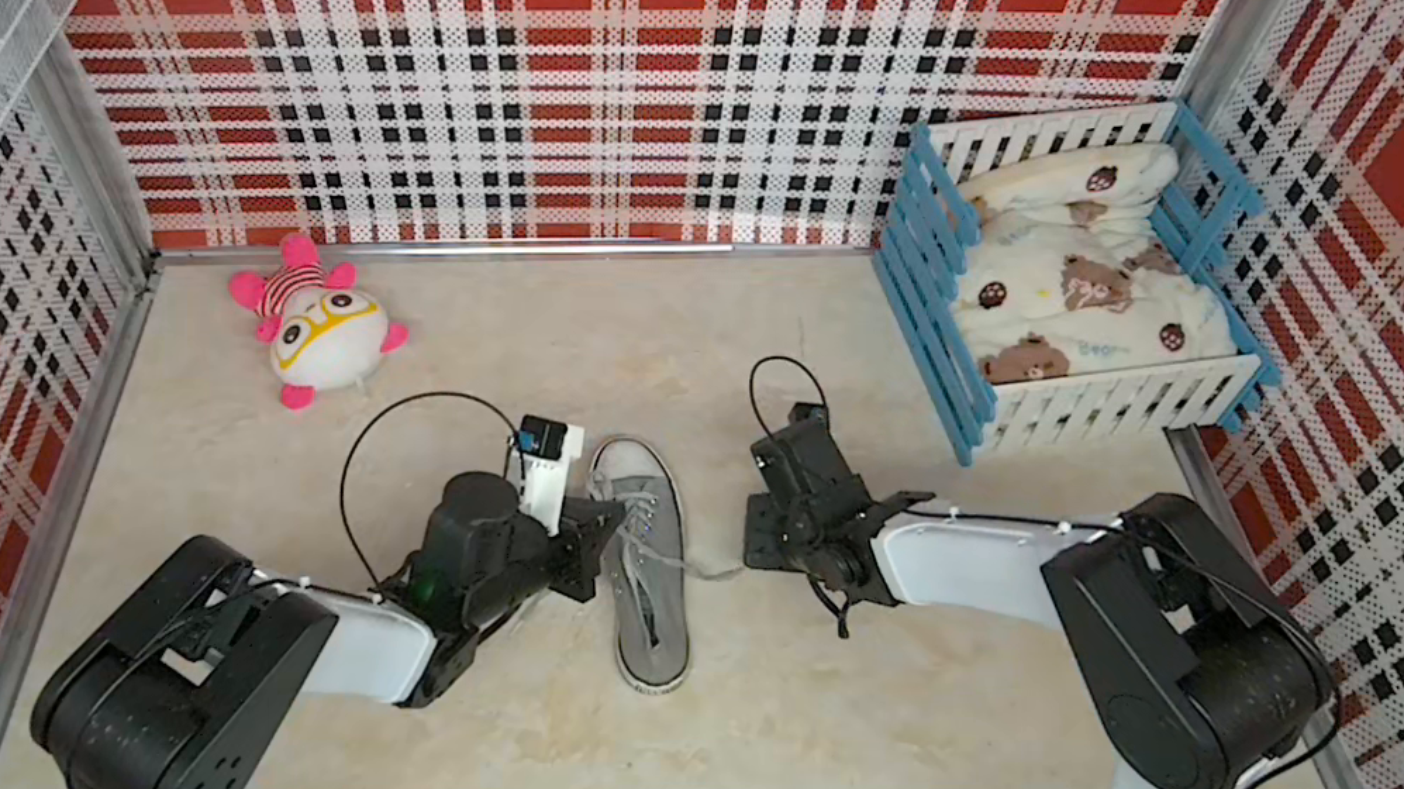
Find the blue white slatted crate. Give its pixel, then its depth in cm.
(1055, 278), 105.8 cm
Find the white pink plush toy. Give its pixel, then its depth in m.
(324, 328), 1.065 m
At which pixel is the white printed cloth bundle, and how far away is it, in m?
(1059, 271), 1.064 m
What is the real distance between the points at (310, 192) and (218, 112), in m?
0.145
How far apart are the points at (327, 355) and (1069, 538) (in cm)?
73.9
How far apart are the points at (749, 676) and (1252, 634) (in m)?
0.462
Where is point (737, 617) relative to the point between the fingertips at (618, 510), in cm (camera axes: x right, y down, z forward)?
11.0, 10.3, 2.7
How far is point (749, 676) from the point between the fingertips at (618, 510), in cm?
18.5
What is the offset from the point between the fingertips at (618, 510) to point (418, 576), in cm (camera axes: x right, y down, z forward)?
-15.1, 2.2, -16.9
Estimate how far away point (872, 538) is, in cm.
70.3
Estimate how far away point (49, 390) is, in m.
1.099
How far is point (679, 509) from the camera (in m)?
0.986
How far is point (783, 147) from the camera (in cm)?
118.8
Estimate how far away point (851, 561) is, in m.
0.721
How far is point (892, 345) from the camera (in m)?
1.148
